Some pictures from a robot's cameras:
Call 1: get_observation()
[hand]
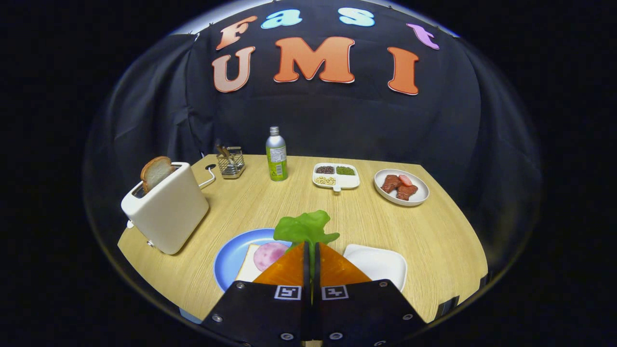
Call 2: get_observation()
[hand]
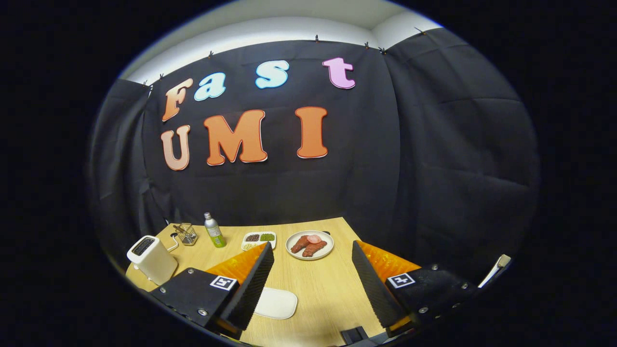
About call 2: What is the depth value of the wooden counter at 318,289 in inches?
Around 14.4 inches

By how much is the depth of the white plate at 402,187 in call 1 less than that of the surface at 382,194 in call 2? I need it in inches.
15.1 inches

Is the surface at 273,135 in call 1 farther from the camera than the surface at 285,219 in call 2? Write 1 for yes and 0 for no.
0

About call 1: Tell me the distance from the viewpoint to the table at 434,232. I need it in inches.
Around 11.8 inches

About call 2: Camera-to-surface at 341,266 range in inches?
Around 18.4 inches

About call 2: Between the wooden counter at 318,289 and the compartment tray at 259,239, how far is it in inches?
Around 15.2 inches

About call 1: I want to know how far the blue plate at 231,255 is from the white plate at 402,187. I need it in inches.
Around 20.4 inches

